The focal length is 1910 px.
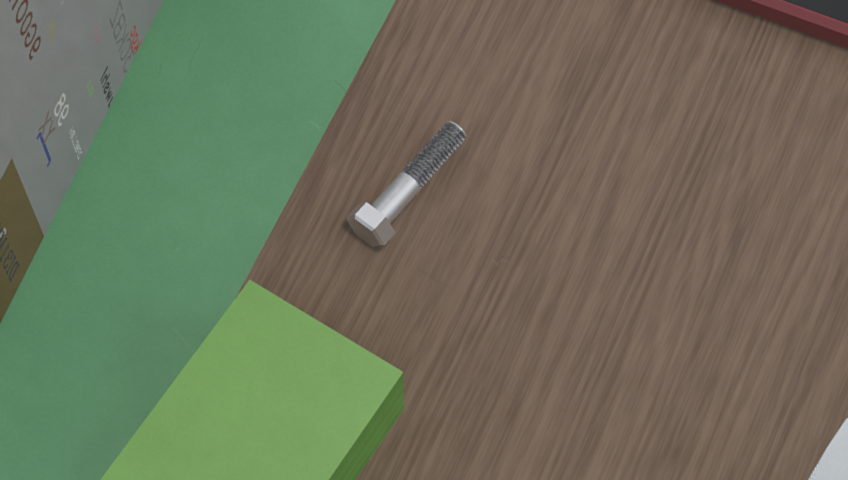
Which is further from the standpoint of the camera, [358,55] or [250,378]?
[358,55]

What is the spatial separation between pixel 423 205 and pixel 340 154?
0.89 inches

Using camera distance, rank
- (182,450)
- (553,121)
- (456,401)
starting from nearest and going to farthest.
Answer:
(182,450) < (456,401) < (553,121)

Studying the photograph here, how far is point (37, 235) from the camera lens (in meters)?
0.42

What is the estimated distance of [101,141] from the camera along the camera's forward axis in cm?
43.2

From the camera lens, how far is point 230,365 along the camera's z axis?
385 millimetres

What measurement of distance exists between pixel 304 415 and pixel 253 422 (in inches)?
0.40

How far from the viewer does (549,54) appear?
441mm

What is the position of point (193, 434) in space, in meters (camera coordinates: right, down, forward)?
(-0.046, 0.039, 0.379)

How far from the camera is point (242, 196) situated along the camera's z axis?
426mm

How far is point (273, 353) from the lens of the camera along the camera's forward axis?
386mm

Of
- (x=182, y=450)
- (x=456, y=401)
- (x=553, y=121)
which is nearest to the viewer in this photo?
(x=182, y=450)

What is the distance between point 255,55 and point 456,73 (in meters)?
0.05

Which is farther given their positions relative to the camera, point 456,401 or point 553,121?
point 553,121

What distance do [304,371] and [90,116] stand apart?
0.08m

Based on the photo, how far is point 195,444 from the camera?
37.8cm

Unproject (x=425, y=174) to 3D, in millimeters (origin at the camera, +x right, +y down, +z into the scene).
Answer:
(0, -14, 421)

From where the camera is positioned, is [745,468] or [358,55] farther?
[358,55]

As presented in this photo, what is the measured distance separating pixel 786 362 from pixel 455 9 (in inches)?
4.44

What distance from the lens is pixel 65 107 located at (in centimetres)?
40.8

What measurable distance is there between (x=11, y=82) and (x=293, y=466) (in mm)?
93

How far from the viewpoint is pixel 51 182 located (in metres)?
0.41

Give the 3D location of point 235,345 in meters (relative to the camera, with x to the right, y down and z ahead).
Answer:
(-0.038, 0.021, 0.387)
